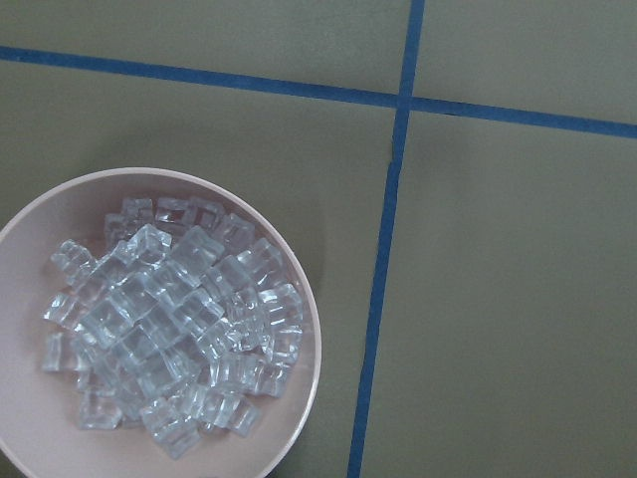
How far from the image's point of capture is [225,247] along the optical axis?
298 millimetres

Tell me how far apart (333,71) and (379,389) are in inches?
9.69

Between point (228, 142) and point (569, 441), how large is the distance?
354mm

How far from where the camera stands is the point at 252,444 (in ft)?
0.973

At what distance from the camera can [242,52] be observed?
1.125 ft

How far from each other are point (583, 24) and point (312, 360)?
1.035ft

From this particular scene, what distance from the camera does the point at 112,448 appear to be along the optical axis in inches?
12.22

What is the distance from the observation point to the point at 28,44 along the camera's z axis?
34.2 cm

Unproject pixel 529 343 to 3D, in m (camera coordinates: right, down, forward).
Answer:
(0.163, 0.082, 0.357)

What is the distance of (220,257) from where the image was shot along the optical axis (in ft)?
0.973

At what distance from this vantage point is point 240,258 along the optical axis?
29.8cm

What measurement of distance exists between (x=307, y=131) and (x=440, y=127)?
3.96 inches

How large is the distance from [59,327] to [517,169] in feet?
1.138

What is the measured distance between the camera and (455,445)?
0.362 m

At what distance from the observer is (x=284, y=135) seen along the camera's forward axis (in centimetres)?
34.7

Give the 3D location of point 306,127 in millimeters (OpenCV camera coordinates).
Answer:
(-10, -82, 346)

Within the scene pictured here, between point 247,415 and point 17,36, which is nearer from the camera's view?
point 247,415

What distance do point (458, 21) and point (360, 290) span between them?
0.214m

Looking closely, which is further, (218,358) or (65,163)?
(65,163)

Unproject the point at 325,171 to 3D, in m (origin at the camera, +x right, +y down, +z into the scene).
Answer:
(0.005, -0.050, 0.348)
